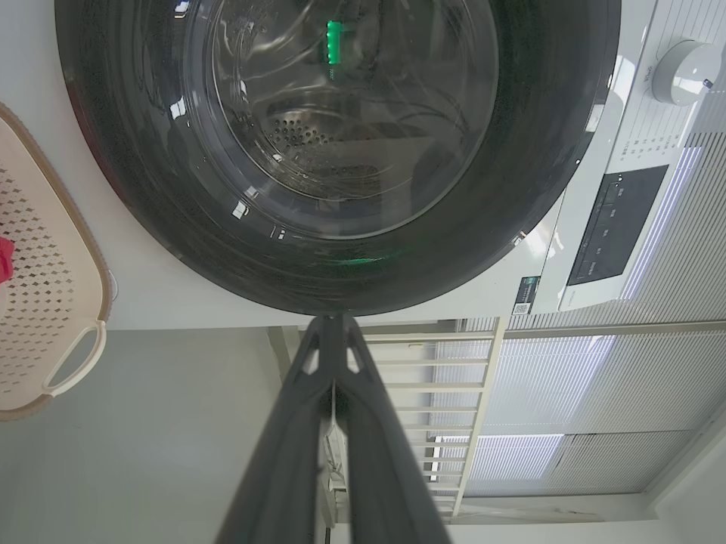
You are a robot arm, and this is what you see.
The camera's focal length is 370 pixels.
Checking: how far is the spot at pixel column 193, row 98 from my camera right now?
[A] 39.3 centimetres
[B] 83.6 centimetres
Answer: [A] 39.3 centimetres
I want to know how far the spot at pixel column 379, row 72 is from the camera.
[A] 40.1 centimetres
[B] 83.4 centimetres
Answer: [A] 40.1 centimetres
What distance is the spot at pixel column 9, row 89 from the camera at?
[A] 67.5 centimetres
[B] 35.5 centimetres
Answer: [B] 35.5 centimetres
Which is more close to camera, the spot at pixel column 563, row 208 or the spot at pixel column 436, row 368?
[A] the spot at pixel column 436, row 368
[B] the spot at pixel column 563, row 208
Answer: [B] the spot at pixel column 563, row 208
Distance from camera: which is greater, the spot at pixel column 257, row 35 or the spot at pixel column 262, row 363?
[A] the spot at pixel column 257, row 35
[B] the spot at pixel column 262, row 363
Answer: [B] the spot at pixel column 262, row 363
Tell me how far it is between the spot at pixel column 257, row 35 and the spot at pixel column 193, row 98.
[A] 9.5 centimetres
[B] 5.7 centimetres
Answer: [A] 9.5 centimetres
